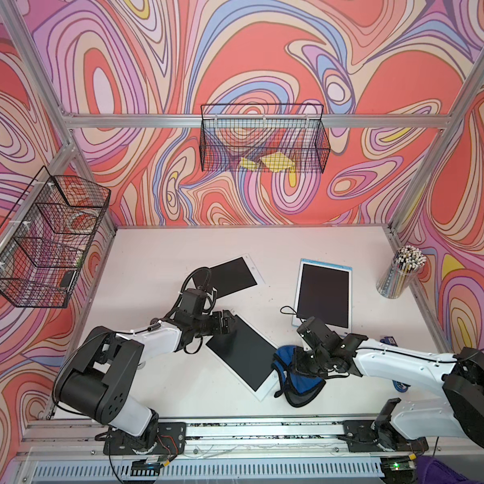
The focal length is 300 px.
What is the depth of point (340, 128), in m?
0.97
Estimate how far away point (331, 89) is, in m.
0.88
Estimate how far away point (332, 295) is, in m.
1.03
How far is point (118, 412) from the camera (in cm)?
47.6
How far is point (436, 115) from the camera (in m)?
0.91
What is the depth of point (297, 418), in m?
0.79
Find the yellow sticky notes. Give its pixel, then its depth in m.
(275, 161), 0.923 m
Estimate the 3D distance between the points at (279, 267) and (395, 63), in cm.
69.7
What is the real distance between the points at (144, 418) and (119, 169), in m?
0.82
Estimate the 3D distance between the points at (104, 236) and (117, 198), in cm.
17.7
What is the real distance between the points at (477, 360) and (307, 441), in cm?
47.6
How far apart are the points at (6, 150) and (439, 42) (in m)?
1.13
